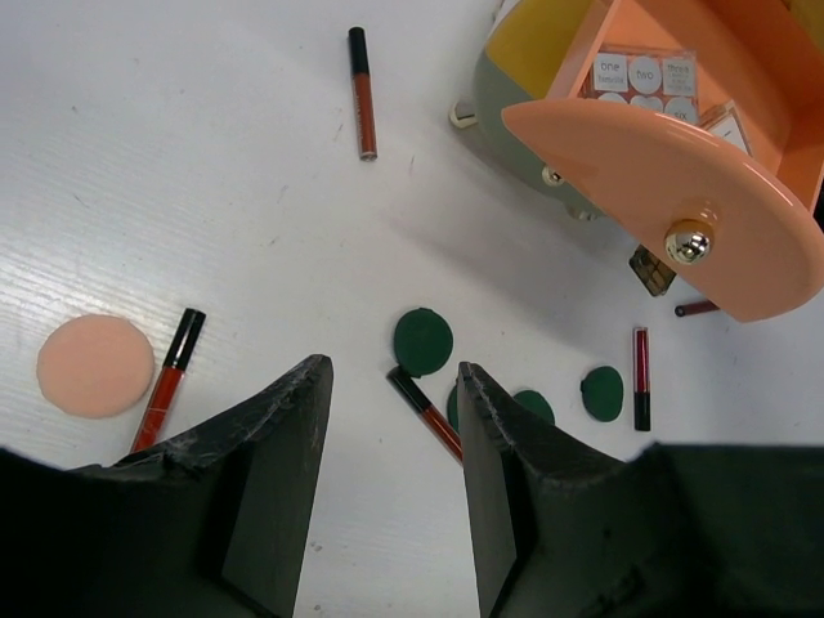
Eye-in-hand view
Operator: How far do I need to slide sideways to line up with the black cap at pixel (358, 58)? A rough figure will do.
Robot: 0.04 m left
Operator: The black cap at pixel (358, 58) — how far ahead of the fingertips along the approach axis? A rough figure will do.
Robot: ~0.32 m
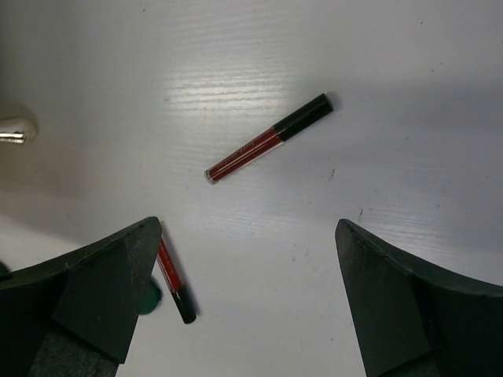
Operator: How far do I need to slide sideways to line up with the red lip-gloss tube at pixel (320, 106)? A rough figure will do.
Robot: 0.04 m right
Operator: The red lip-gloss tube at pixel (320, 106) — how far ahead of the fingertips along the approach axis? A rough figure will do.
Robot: ~0.08 m
